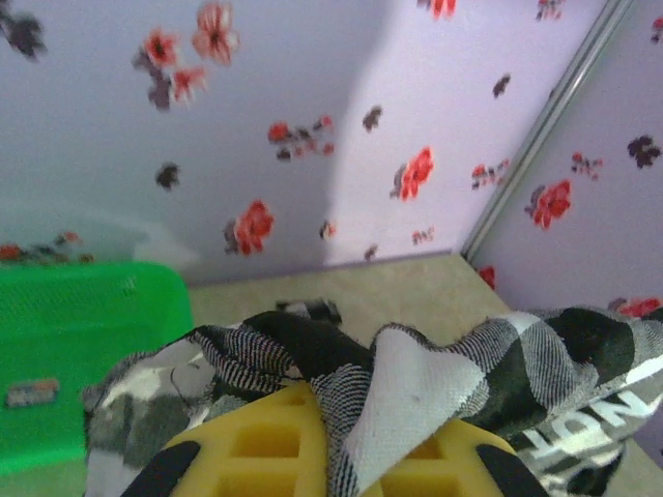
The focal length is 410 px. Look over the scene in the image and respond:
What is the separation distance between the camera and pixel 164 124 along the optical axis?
1.745ft

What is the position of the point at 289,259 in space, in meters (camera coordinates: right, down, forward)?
(-0.082, 0.022, 0.797)

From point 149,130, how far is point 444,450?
1.843 ft

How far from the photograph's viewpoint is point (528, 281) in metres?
0.935

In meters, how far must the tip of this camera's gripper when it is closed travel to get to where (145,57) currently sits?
0.504

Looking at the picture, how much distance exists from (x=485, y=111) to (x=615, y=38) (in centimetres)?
25.7

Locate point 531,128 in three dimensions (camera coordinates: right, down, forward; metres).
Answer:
(0.425, -0.253, 0.858)

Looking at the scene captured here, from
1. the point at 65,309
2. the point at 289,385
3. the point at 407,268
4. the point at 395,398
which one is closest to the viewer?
the point at 395,398

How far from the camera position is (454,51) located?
0.651 m

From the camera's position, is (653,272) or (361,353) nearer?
(361,353)

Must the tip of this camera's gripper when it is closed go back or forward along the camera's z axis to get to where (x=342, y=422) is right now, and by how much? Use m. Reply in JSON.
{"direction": "back", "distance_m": 0.029}

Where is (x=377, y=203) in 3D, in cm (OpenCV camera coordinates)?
(9.1, -8.8, 80.5)

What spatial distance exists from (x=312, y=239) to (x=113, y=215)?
347mm

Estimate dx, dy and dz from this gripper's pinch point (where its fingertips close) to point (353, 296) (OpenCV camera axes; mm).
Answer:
(43, 66, 713)

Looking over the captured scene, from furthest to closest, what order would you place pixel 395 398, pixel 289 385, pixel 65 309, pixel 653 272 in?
pixel 653 272 > pixel 65 309 > pixel 289 385 > pixel 395 398

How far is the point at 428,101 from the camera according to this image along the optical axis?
2.288 ft

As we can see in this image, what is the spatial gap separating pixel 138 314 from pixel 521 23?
0.777 meters

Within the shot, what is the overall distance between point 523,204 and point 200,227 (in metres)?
0.707

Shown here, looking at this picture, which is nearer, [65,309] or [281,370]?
[281,370]

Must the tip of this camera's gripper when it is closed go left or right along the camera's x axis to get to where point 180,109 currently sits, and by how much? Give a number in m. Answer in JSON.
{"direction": "left", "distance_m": 0.198}

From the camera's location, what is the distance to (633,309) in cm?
75.4

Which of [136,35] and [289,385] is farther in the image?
[136,35]

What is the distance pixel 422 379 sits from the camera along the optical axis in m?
0.070

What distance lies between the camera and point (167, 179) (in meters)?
0.583

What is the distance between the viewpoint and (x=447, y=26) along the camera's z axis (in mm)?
617

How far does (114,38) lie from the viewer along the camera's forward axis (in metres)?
0.448

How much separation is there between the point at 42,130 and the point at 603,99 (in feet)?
2.986
